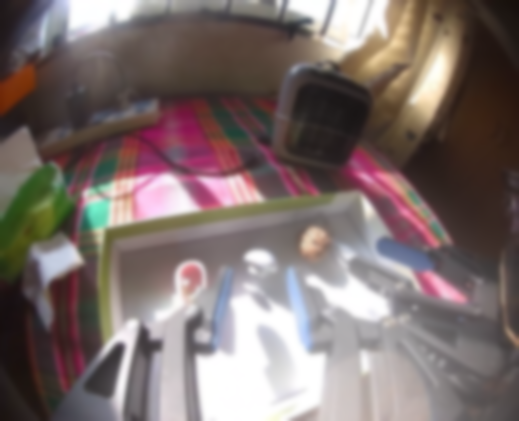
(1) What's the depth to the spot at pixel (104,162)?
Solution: 0.200 m
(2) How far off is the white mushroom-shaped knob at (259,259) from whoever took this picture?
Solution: 0.137 m
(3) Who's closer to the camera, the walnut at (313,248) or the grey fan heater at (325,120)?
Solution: the walnut
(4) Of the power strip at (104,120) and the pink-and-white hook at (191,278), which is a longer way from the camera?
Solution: the power strip
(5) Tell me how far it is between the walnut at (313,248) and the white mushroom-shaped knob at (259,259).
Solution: 0.047 m
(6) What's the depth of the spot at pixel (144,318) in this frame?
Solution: 0.113 m
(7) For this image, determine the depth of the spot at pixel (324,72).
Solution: 0.168 m
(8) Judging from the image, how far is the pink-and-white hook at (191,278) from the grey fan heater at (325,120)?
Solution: 0.214 m
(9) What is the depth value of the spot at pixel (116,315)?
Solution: 0.099 m
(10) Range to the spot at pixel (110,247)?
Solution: 0.117 m
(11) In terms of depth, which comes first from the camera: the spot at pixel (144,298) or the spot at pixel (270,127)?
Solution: the spot at pixel (144,298)
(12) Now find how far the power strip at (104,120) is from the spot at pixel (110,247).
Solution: 0.261 m
